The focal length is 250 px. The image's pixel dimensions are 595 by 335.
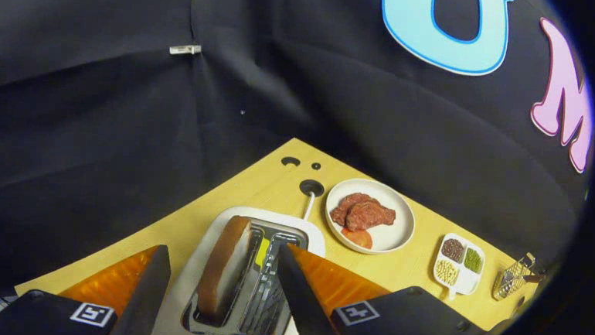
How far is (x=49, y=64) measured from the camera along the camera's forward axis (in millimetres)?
294

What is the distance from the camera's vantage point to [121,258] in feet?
1.046

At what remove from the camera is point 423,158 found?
56.9 cm

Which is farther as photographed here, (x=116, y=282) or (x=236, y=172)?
(x=236, y=172)

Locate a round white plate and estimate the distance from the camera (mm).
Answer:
(398, 239), 477 mm

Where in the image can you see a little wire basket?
(511, 279)

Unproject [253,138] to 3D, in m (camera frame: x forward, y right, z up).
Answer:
(0.837, -0.145, 0.113)

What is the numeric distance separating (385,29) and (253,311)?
0.587 metres

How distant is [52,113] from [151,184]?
41.6 centimetres

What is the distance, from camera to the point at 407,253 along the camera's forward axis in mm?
459

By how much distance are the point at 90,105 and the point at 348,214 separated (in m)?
0.668

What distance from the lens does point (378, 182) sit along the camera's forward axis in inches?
22.50

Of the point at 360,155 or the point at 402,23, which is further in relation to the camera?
the point at 360,155

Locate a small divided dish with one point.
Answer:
[459, 263]

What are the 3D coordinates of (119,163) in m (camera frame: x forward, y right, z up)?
(0.594, -0.502, 0.005)

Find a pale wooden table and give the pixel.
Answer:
(260, 178)

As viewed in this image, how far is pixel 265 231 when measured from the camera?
251mm

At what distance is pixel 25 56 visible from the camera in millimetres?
231

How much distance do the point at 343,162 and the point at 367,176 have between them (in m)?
0.081

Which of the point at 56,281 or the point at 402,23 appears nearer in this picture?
the point at 56,281

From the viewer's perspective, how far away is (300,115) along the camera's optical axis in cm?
71.5
